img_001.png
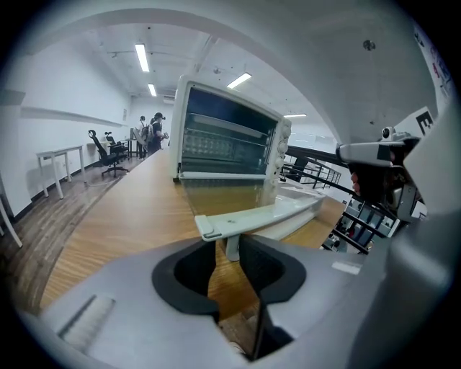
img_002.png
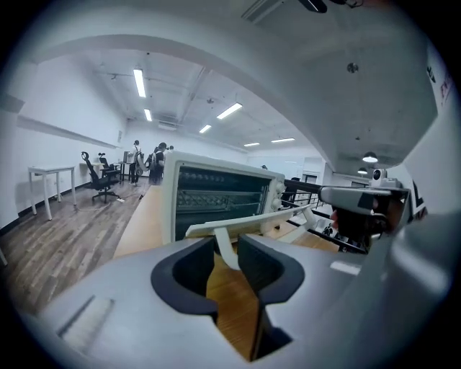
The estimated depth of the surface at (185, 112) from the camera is 169.6 inches.
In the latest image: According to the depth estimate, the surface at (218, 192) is 12.5 inches from the camera.
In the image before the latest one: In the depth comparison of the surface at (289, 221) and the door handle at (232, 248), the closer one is the door handle at (232, 248).
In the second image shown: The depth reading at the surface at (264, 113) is 154.8 inches.
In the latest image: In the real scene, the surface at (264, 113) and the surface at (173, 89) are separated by 139.9 inches, point to point.
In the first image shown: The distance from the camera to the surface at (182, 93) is 7.5 inches.
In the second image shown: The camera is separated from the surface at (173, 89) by 107.6 inches.
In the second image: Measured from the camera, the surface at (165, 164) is 7.9 inches away.
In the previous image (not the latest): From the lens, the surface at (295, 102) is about 144.6 inches away.
